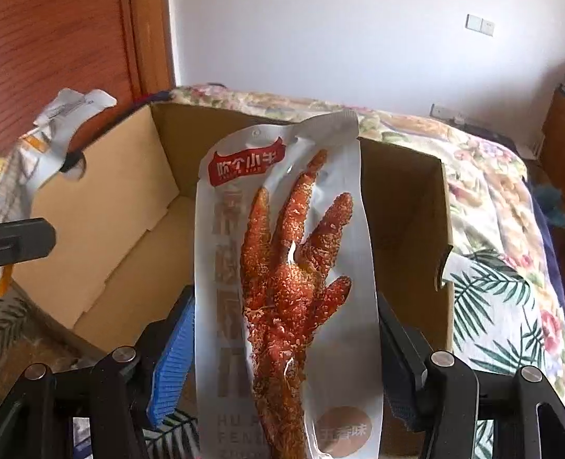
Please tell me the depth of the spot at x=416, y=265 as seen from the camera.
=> About 23.6 cm.
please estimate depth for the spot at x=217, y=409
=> About 9.2 cm.
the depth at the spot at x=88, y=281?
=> About 27.0 cm.
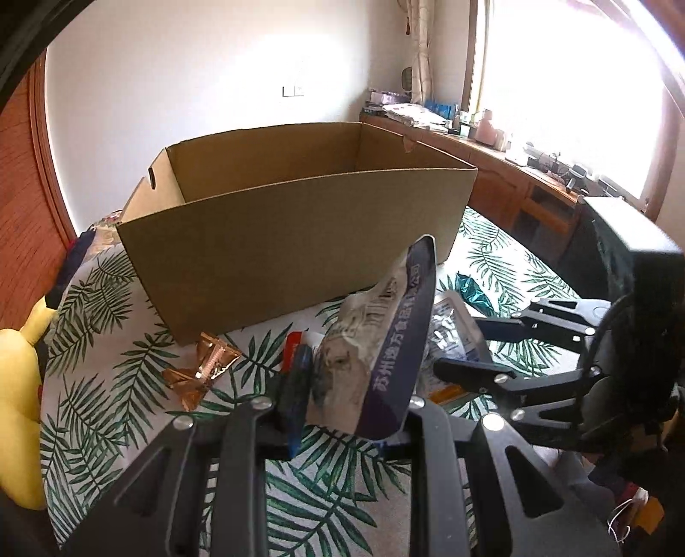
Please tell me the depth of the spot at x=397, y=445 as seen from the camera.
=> About 6.3 cm.
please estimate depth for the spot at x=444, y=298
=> About 18.8 cm.
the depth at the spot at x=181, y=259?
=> About 14.4 cm.
